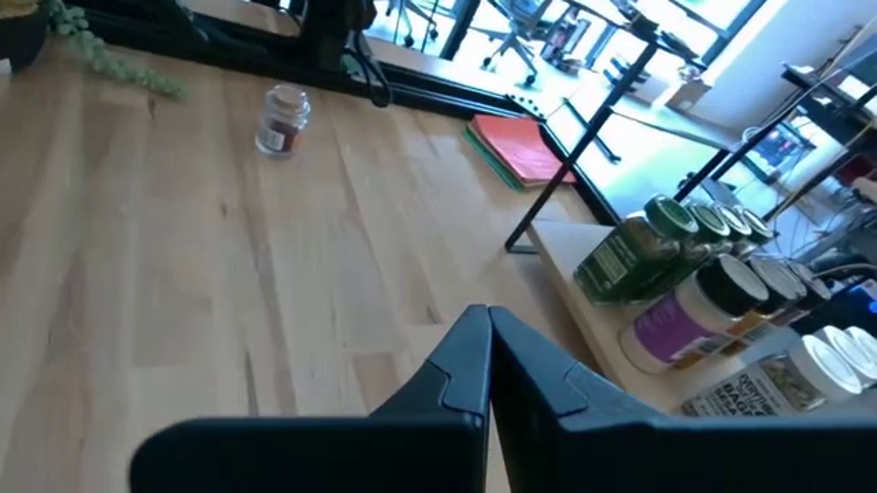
- the jar at (692,315) maximum length: 12 cm.
